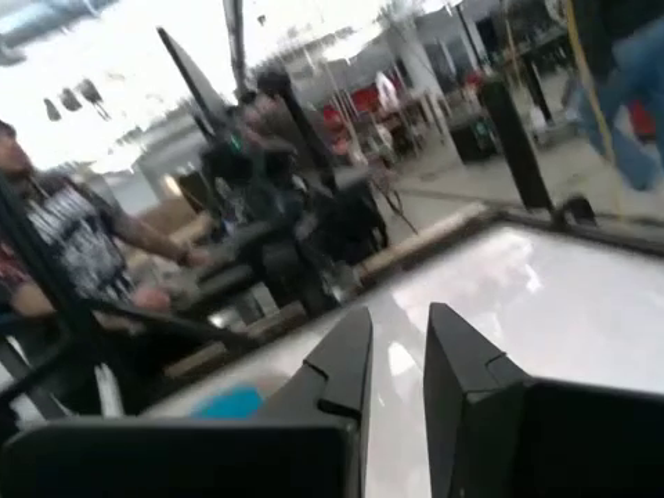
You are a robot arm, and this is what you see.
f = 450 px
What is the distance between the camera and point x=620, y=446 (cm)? 4.0
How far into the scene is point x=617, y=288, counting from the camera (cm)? 44.9
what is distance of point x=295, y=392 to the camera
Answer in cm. 6.5
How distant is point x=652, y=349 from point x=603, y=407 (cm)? 38.6
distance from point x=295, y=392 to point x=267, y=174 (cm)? 63.9
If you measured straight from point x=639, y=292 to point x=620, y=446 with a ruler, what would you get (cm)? 46.9
